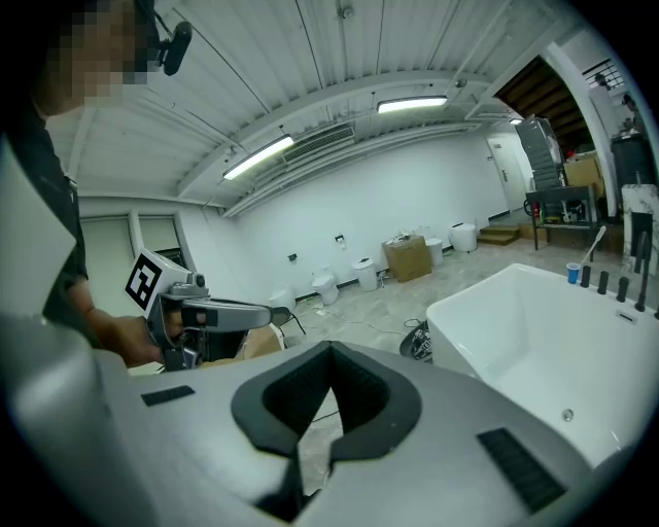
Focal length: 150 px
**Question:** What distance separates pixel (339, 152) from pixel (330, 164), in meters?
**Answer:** They're about 0.459 m apart.

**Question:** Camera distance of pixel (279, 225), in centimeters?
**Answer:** I'd say 334.4 cm.

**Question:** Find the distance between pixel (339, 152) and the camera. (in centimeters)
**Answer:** Its depth is about 246.2 cm.

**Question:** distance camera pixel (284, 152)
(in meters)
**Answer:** Maybe 2.231 m.

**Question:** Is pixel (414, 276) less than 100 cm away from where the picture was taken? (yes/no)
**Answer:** No.

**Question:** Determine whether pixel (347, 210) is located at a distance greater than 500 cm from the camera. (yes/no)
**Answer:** No.

